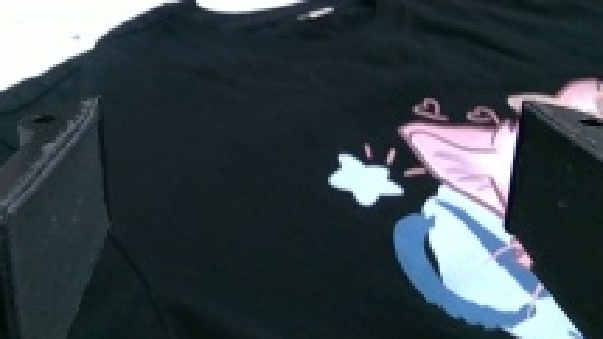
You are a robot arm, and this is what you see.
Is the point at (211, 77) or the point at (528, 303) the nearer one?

The point at (528, 303)

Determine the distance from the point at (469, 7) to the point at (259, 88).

17.2 cm

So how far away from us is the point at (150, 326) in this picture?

16.5 cm

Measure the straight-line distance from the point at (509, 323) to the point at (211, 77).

15.7 cm

